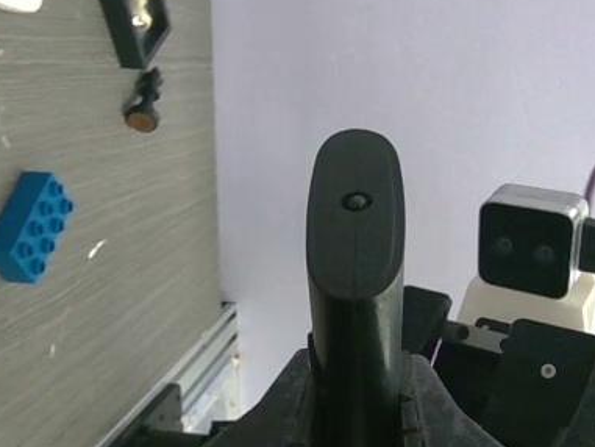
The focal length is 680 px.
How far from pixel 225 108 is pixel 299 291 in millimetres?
235

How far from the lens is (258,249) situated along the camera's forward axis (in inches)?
32.88

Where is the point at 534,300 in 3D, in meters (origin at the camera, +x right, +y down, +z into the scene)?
(0.105, 0.034, 0.288)

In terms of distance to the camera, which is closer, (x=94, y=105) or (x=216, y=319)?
(x=94, y=105)

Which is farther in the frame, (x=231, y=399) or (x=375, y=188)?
(x=231, y=399)

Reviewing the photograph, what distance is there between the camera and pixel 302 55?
0.776 meters

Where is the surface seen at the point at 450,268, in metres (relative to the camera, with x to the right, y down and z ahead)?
(0.185, 0.054, 0.794)

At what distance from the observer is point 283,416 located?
100 millimetres

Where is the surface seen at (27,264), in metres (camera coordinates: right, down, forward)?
(-0.158, 0.025, 0.414)

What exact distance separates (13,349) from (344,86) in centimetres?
47.3

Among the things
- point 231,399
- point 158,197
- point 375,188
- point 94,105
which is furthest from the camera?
point 231,399

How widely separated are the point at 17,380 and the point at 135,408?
0.183 meters

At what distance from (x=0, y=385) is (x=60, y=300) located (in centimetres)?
7.8

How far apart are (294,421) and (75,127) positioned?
442 millimetres

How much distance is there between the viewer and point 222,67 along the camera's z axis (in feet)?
2.602

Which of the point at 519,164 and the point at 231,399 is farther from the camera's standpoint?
the point at 231,399

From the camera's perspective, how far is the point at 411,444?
0.289 ft

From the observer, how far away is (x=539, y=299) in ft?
0.943

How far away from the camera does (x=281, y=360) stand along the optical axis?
2.869 ft

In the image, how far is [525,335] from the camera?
26.5cm

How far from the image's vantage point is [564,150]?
74.3cm

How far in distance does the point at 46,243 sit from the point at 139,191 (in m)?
0.182

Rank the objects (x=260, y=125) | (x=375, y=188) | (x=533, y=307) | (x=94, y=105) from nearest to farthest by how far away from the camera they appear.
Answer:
(x=375, y=188), (x=533, y=307), (x=94, y=105), (x=260, y=125)
